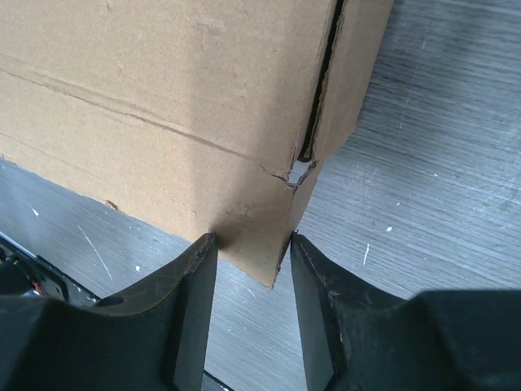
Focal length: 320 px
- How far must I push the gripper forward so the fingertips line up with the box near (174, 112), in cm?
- 1.9cm
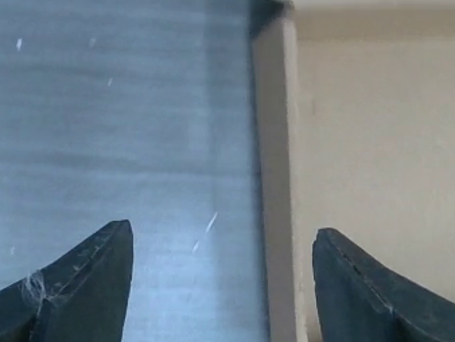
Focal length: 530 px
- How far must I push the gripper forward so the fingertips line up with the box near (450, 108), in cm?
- 14.9cm
